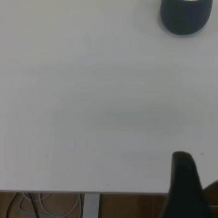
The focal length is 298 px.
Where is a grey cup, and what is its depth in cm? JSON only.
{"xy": [186, 8], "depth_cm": 48.5}
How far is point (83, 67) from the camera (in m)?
0.516
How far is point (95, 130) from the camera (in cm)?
46.7
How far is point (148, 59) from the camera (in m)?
0.518
